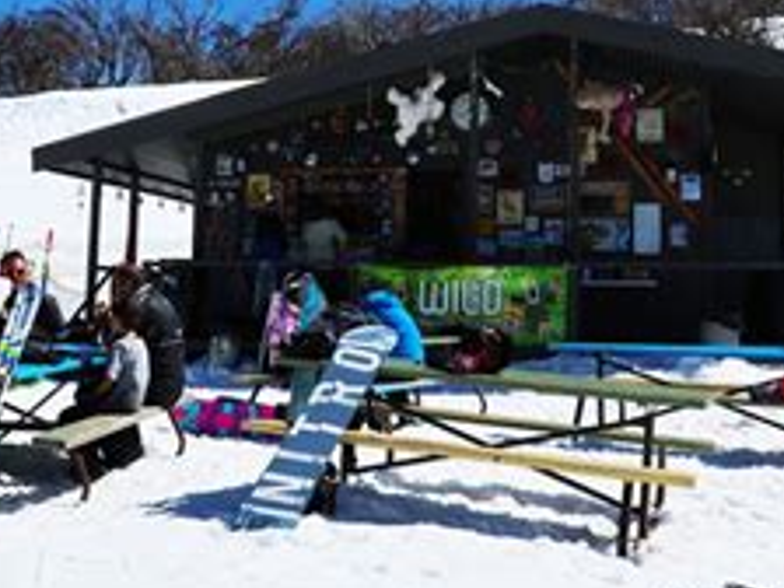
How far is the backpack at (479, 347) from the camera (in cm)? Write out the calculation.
Edge pixels: (448, 351), (513, 351)
Actual size ≈ 38.5 cm
Size in the image = 513 - 448 = 65 px
Focal length ≈ 1190 px
Depth = focal length * actual size / size in the image = 1190 * 38.5 / 65 = 704.8 cm
